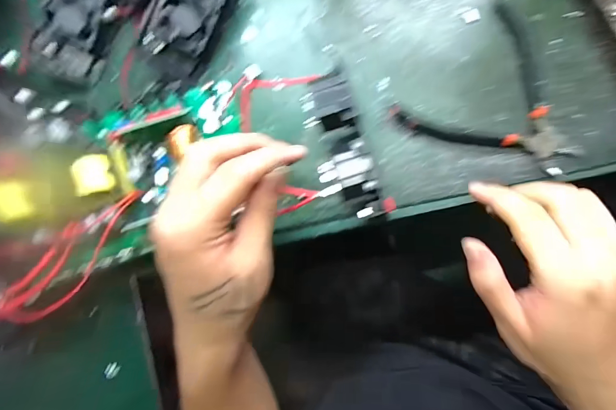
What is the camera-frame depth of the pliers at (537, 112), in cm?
27.2
